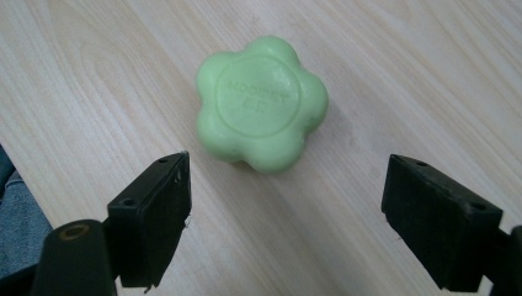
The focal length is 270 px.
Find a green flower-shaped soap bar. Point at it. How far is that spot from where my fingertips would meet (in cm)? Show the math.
Where the fingertips would meet: pixel (281, 163), depth ≈ 11.2 cm
Green flower-shaped soap bar: pixel (264, 98), depth ≈ 11.9 cm
Ahead = object depth − fingertip depth = 11.9 − 11.2 = 0.7 cm
Right of the fingertips ≈ -0.7 cm
Down from the fingertips ≈ -2.9 cm
Straight-line distance = √(ahead² + right² + down²) = √(0.7² + (-0.7)² + (-2.9)²) = 3.1 cm
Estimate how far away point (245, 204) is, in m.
0.147
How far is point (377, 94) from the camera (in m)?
0.156
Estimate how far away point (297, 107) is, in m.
0.119
